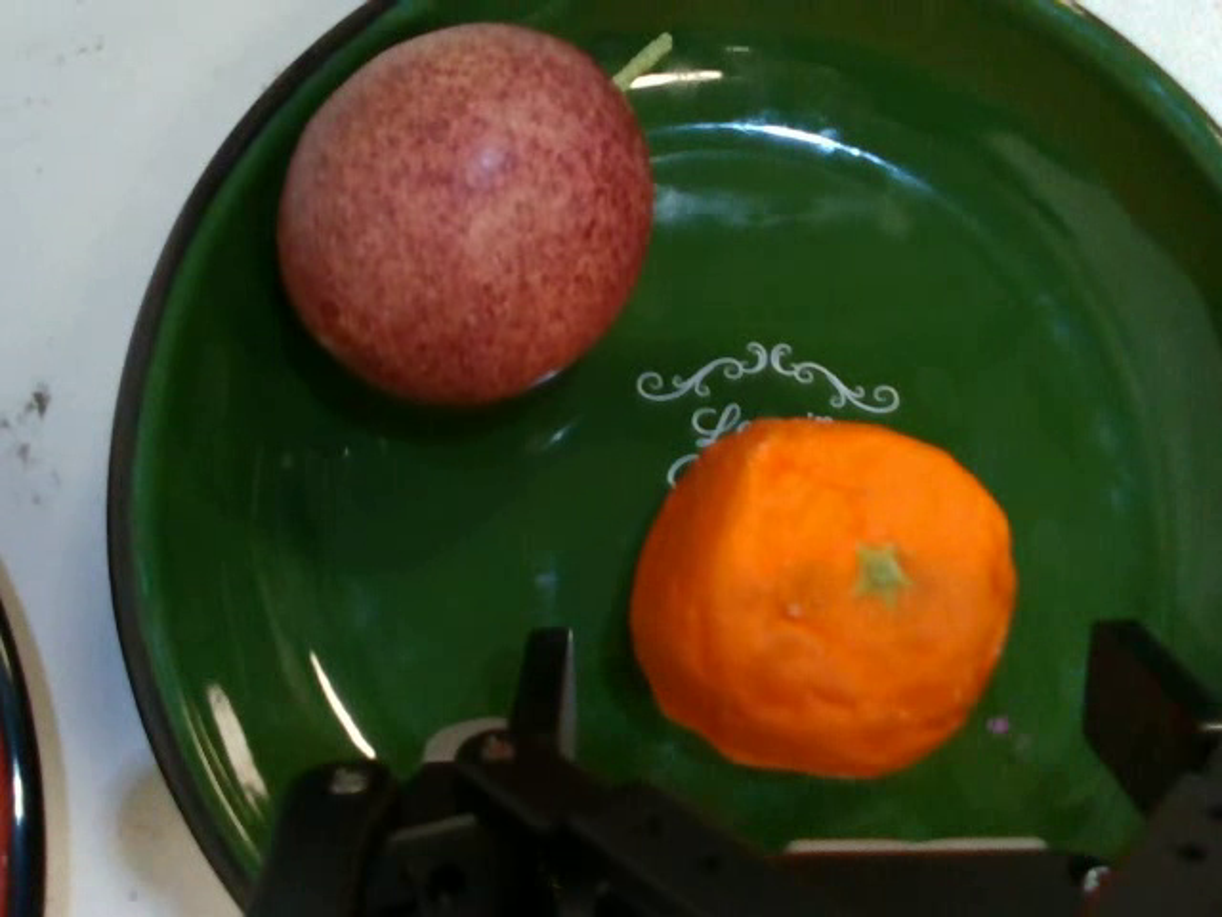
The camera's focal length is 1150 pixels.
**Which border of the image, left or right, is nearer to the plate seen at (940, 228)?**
Right.

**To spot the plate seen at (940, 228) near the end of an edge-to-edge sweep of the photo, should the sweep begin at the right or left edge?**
Left.

